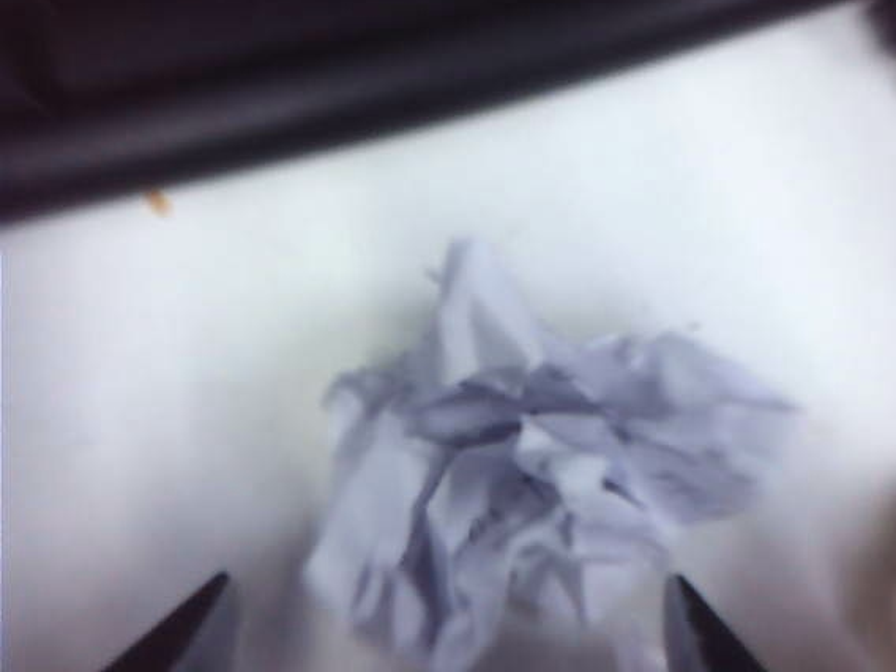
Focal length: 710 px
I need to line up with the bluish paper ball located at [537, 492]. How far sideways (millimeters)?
Right 12 mm.
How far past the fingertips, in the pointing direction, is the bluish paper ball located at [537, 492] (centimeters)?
2.2 cm.
